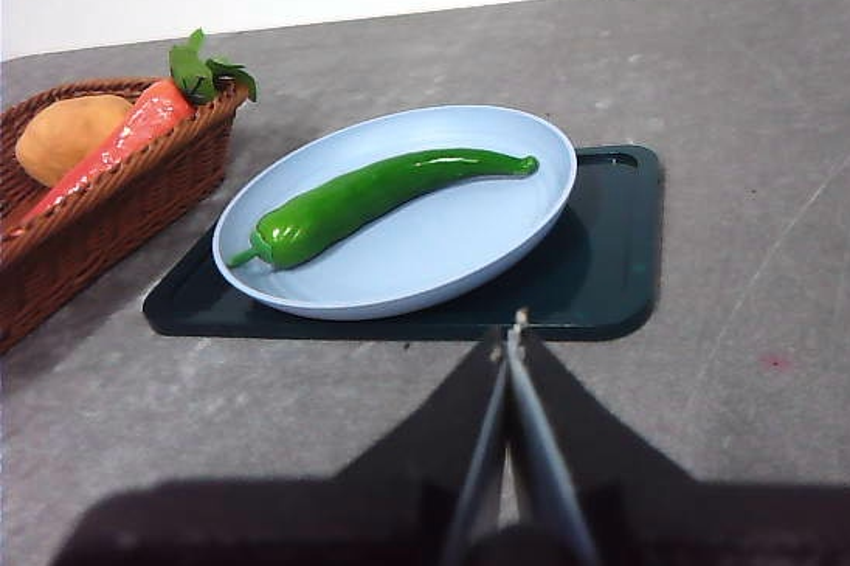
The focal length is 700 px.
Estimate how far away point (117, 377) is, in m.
0.34
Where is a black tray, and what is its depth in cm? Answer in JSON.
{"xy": [587, 281], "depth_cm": 33.4}
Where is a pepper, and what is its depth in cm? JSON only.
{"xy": [321, 216], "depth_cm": 37.6}
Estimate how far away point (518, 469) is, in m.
0.11
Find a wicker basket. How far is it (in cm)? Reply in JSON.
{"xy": [59, 251], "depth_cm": 37.2}
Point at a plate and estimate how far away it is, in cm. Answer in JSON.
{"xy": [463, 234], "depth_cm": 37.9}
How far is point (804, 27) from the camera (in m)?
0.54
